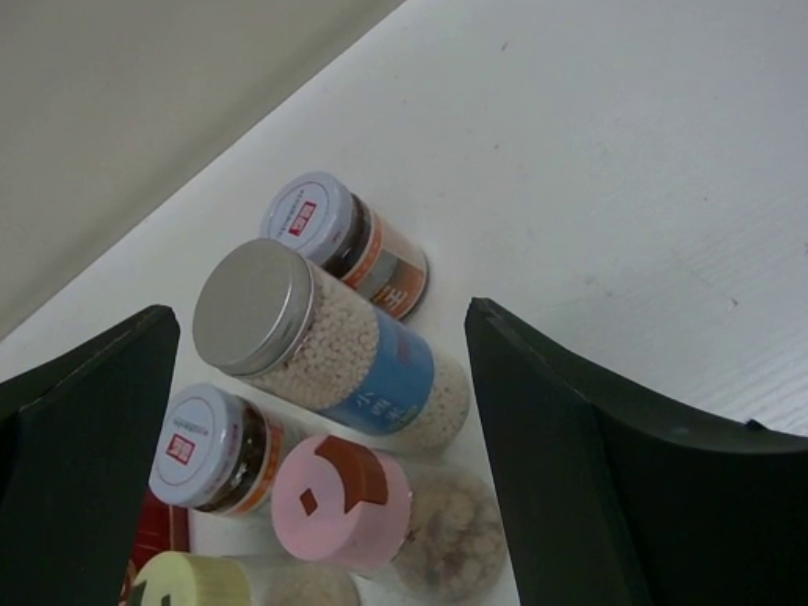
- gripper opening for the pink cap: 56 mm
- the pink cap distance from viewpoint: 231 mm
